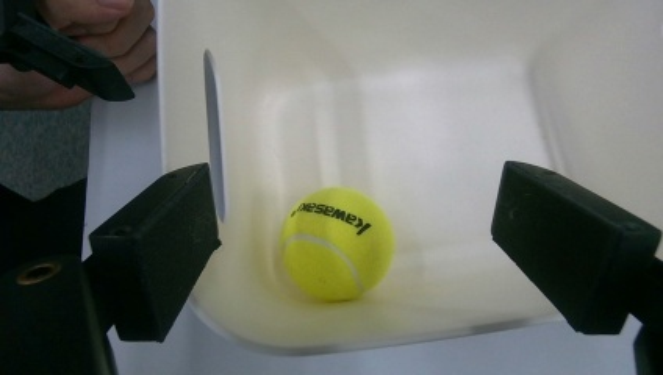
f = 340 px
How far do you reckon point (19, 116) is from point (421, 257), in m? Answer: approximately 1.353 m
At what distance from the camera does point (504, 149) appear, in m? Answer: approximately 0.258 m
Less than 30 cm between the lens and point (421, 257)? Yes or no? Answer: yes
